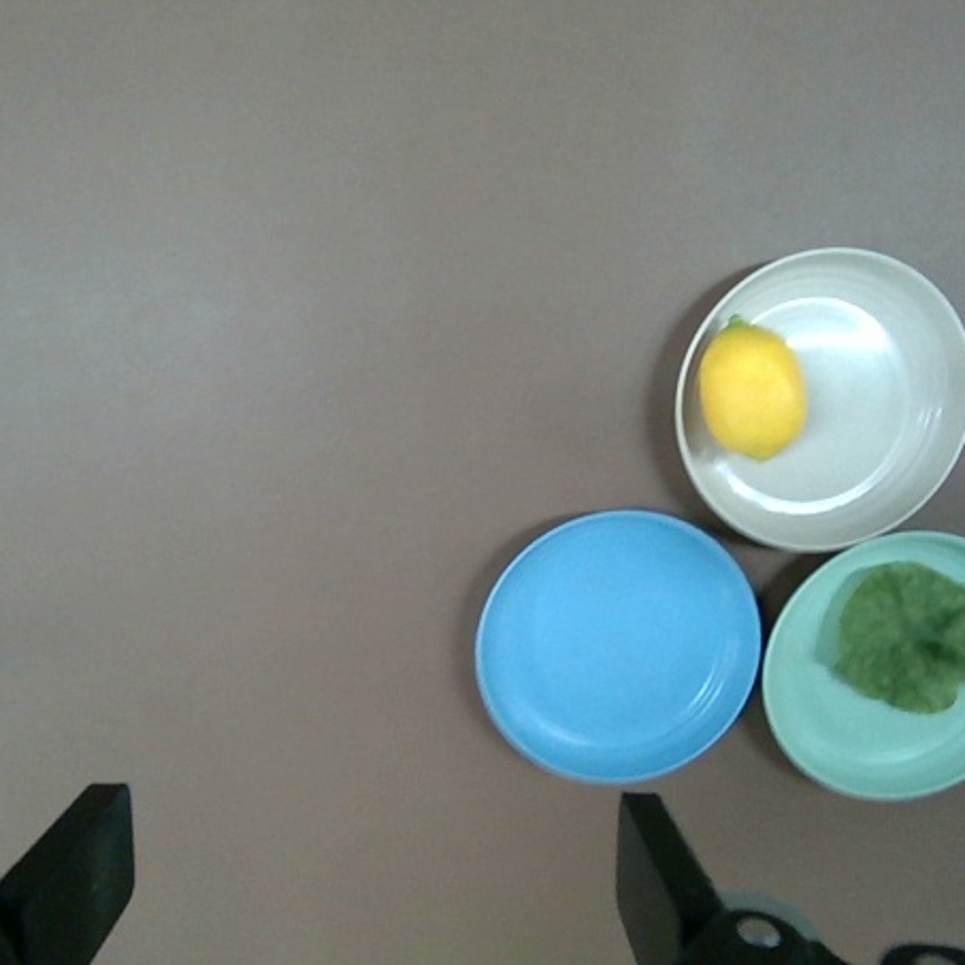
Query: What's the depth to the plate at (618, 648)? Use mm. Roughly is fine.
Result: 592 mm
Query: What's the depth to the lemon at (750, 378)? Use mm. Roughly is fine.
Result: 503 mm
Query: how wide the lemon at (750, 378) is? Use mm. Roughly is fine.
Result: 62 mm
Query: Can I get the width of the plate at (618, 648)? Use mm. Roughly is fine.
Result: 199 mm
